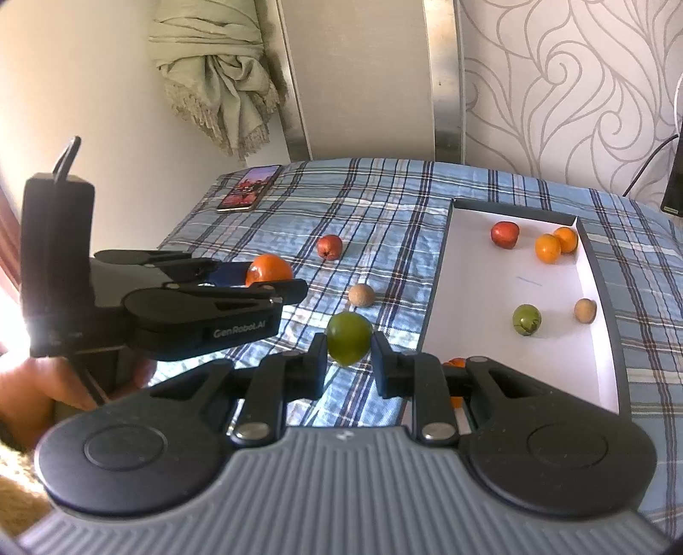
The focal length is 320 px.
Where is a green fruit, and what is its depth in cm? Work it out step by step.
Pixel: (349, 332)
Endpoints: (343, 366), (352, 312)
Size in pixels = sqrt((352 - 343)^2 + (366 - 312)^2) = 55 px
True size ≈ 2.6 cm
Depth = focal length * true size / size in pixels = 320 * 2.6 / 55 = 15.1 cm
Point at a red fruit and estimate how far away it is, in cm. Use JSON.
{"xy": [506, 232], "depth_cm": 33.4}
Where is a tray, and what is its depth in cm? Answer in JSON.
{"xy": [482, 280], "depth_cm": 31.7}
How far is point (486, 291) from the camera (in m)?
0.30
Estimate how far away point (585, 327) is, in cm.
24.4
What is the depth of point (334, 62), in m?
0.53
